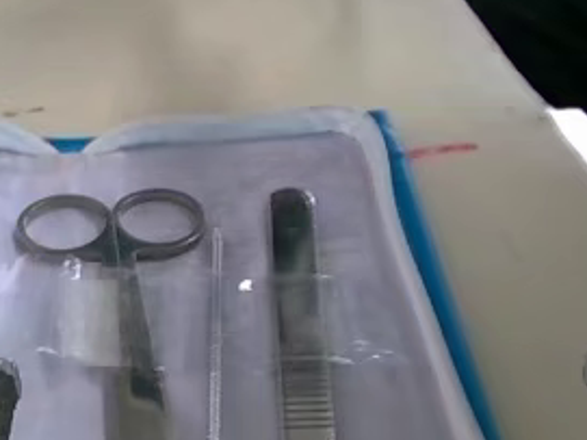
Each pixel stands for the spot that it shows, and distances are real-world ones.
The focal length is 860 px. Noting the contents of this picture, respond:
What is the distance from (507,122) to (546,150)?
0.017 meters

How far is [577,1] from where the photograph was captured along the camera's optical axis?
88.0 cm

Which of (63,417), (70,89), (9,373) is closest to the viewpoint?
(9,373)

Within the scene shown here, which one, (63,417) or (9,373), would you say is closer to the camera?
(9,373)

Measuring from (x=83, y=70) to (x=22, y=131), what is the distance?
54mm

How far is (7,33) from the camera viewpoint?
0.307 meters

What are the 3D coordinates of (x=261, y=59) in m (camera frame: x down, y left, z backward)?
(-0.051, 0.011, -0.282)

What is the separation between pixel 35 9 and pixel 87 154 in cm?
12.6

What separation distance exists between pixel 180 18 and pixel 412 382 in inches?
7.78

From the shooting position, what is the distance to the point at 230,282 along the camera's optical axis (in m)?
0.181

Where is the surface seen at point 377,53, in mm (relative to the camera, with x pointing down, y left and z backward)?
(-54, -27, -288)

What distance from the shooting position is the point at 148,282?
0.596 feet

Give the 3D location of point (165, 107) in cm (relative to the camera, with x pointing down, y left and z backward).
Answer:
(-3.3, 3.8, -25.4)

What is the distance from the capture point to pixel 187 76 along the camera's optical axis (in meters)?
0.271

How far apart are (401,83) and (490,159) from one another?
49 mm

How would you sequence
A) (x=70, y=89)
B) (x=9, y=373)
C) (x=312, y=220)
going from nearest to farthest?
(x=9, y=373) < (x=312, y=220) < (x=70, y=89)

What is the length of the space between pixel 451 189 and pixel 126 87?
10.8 centimetres

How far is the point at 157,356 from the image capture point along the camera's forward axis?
16.3cm

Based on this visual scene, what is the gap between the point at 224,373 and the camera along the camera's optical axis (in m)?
0.160

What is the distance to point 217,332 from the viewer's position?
169 millimetres

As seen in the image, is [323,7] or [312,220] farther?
[323,7]

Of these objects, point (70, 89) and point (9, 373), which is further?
point (70, 89)

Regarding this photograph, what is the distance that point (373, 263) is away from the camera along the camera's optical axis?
0.184 metres
